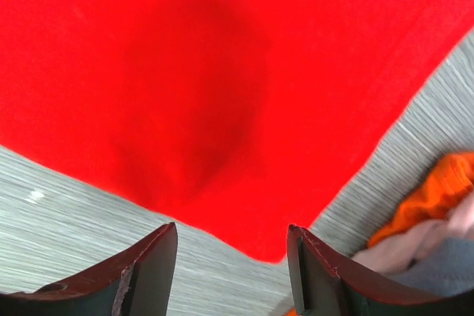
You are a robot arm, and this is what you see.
With the gripper at the image centre, which of its sides is more likely to bump the orange cloth at [458, 173], left or right? Answer: right
If this photo were printed mirror-reversed across a two-page spread, which page would the pale pink cloth at [472, 221] be on, left or right? Answer: left
If every pixel's y were replaced by height minus y, which side would the pale pink cloth at [472, 221] land on, right or left? Answer: right
